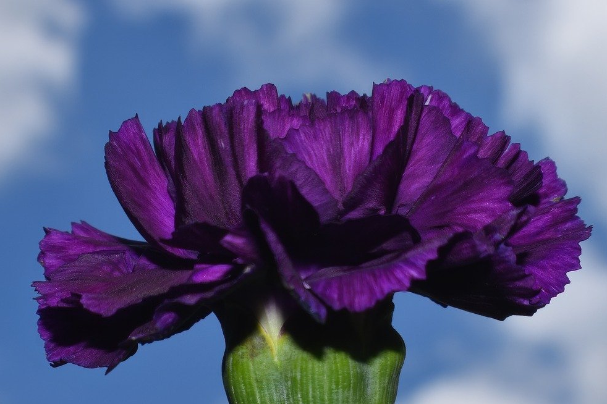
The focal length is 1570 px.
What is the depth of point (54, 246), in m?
0.197
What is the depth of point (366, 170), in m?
0.177
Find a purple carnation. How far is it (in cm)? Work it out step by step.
Position in the image: (307, 219)
Edge pixels: (42, 251), (564, 188)
Size in the image = sqrt((564 - 42)^2 + (251 - 188)^2) = 526 px
Real size: about 6.1 cm
Depth = focal length * real size / size in the image = 1570 * 6.1 / 526 = 18.2 cm
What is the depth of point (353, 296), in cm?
17.2
